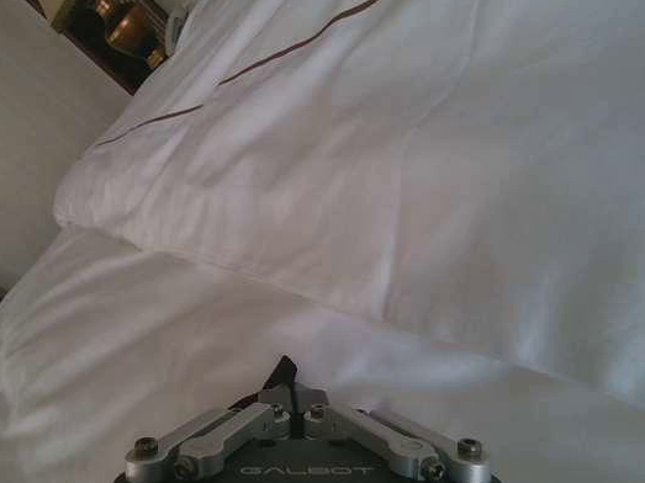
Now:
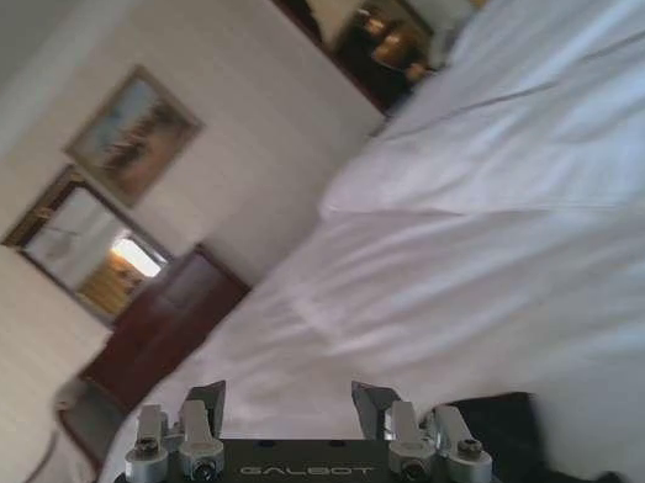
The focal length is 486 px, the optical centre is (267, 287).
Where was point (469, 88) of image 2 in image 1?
[157, 95]
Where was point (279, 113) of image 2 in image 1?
[18, 100]
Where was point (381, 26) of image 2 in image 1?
[109, 8]
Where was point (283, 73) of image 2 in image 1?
[15, 52]
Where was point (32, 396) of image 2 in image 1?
out of view
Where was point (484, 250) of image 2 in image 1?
[142, 305]
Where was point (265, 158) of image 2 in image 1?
[9, 151]
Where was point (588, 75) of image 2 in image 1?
[219, 104]
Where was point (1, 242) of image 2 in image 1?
out of view
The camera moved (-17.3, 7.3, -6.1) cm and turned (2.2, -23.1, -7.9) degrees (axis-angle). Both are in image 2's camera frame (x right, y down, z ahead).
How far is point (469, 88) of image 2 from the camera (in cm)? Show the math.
Same point in image 1: (157, 95)
Lens distortion: small
With the camera's turn undone = (157, 95) rotated by (-2.2, 23.1, 7.9) degrees = (381, 117)
Parallax in x = 381 − 469 = -88 px
Pixels from centre = 381 − 267 = 114 px
Depth = (focal length × move right − pixels from centre × move ahead) ÷ parallax = (486 × (-17.3) − 114 × (-6.1)) ÷ (-88) = (-8407.8 − (-695.4)) ÷ (-88) = -7712.4 ÷ (-88) = 87.6 cm
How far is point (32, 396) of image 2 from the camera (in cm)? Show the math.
Same point in image 1: out of view, so can't triangulate
Estimated depth ≈ 353.6 cm
